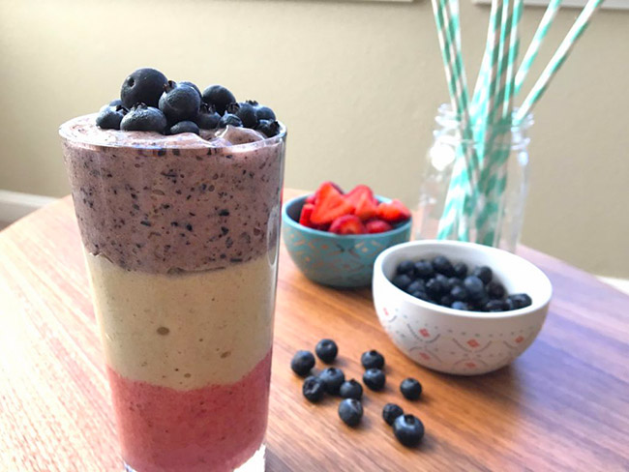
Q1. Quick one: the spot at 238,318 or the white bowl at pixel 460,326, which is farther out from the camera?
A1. white bowl at pixel 460,326

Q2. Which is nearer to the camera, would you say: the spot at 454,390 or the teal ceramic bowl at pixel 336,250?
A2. spot at 454,390

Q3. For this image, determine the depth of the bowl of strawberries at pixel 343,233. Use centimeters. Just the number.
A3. 66.8

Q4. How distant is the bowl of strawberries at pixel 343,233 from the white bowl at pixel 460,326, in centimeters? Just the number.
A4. 15.7

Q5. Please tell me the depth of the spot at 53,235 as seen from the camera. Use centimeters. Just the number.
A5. 74.0

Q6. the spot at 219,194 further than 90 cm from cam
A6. No.

